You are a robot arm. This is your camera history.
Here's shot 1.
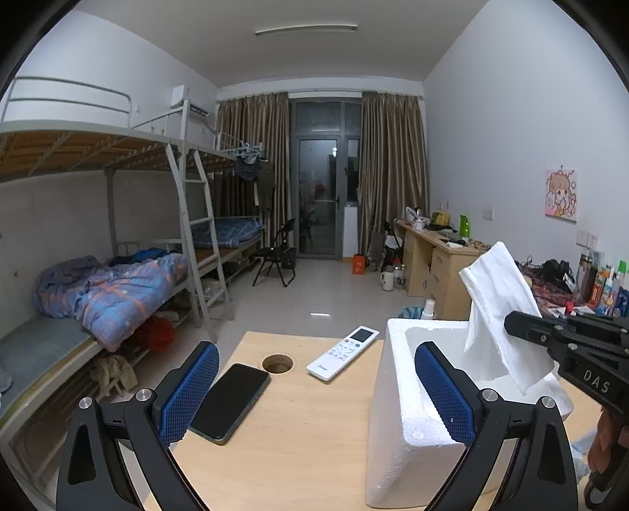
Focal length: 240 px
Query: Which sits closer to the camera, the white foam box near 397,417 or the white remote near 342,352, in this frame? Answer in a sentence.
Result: Between the white foam box near 397,417 and the white remote near 342,352, the one that comes first in depth is the white foam box.
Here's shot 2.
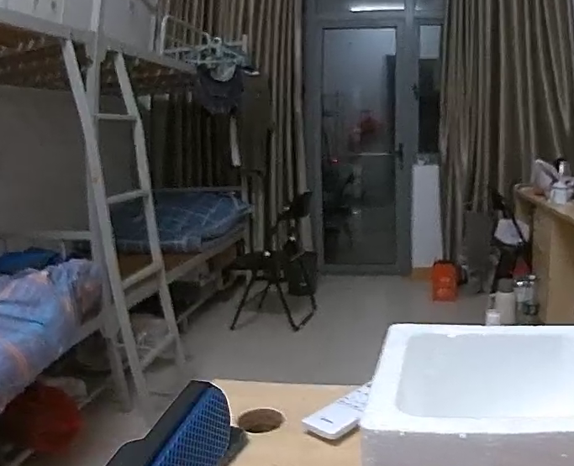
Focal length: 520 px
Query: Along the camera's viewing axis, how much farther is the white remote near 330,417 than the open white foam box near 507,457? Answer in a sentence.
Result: From the viewpoint, the white remote near 330,417 is farther than the open white foam box near 507,457 by approximately 29.8 cm.
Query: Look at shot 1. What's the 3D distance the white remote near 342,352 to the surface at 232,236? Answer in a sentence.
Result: The distance from the white remote near 342,352 to the surface at 232,236 is 271.7 cm.
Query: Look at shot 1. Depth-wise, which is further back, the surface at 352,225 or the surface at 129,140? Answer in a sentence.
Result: Between the surface at 352,225 and the surface at 129,140, the one lying at greater depth is the surface at 352,225.
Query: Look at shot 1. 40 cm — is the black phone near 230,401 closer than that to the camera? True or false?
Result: True.
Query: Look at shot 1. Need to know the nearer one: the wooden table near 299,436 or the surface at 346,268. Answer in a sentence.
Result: Checking the wooden table near 299,436 against the surface at 346,268, the one with less depth is the wooden table near 299,436.
